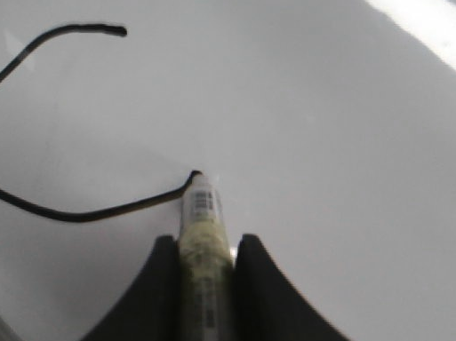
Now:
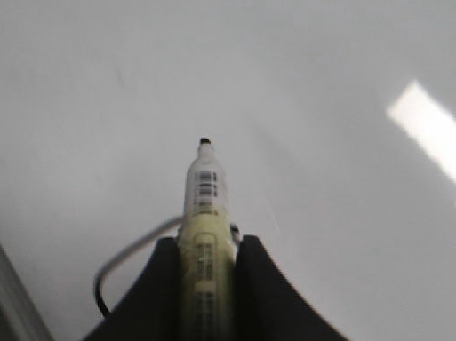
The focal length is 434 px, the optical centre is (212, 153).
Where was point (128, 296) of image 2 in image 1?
on the gripper
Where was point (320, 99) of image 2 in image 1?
out of view
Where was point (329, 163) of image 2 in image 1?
out of view
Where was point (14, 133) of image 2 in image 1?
out of view
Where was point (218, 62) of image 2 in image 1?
out of view
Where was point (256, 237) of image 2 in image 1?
on the gripper
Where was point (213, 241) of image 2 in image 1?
moved
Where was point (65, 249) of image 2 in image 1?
out of view
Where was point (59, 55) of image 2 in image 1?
out of view
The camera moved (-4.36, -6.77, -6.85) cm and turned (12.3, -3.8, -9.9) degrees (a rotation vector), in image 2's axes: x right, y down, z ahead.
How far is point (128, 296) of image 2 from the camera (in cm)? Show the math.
Same point in image 1: it moves with the camera, so can't triangulate
Depth ~ 8.5 cm
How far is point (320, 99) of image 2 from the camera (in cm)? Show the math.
Same point in image 1: out of view, so can't triangulate
Depth ~ 24.9 cm
